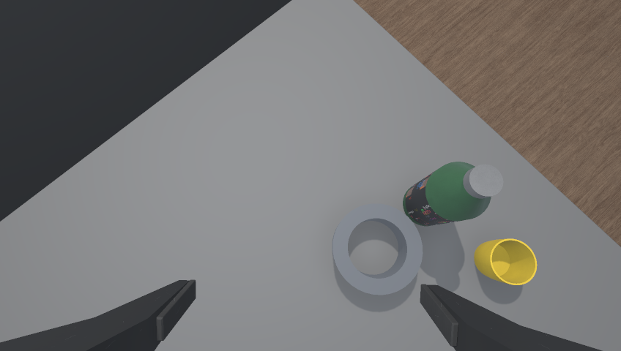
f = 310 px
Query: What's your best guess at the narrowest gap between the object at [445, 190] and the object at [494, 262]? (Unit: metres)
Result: 0.06
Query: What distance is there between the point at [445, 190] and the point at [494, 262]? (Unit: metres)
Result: 0.19
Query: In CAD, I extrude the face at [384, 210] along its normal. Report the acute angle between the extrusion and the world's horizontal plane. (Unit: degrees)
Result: 90
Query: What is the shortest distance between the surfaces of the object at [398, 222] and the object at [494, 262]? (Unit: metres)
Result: 0.08
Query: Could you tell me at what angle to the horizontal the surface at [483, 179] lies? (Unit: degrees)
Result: 0
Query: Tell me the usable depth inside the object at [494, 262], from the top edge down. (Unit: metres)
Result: 0.05
